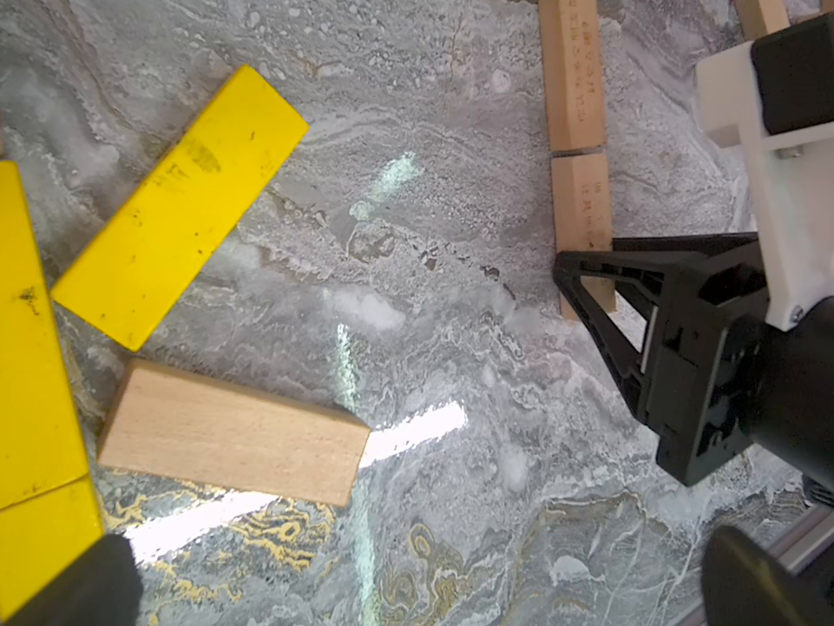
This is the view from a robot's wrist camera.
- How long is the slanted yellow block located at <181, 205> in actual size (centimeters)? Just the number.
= 8.9
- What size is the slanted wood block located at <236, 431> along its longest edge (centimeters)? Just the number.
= 8.9
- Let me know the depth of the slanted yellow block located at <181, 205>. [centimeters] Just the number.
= 18.6
